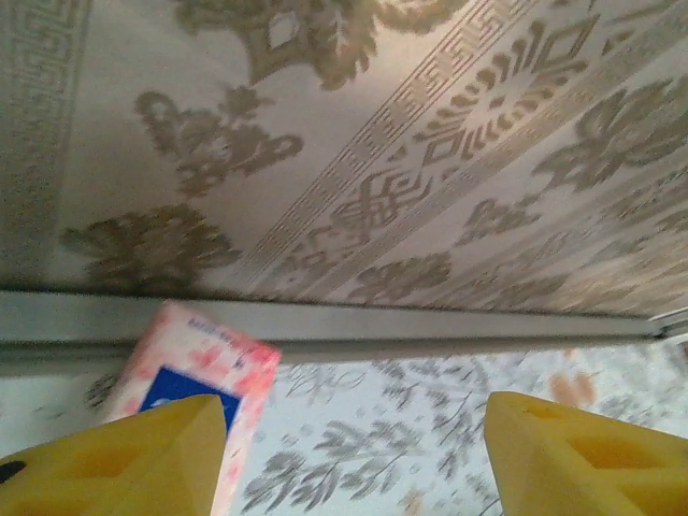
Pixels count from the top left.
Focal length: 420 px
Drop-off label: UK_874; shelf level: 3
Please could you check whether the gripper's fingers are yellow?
Yes, the gripper's fingers are yellow.
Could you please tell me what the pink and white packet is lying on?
A leaf-patterned surface
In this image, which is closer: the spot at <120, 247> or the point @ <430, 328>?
the spot at <120, 247>
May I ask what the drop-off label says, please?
UK_874
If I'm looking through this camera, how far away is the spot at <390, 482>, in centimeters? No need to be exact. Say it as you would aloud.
twenty-two centimetres
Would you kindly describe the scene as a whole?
Two yellow gripper fingers reach in from the bottom corners over a pale surface printed with leaves and flowers. A pink and white packet with a blue patch lies on the left, near a grey strip running across the view. Behind it is a beige wall covering with ornate floral and geometric patterns.
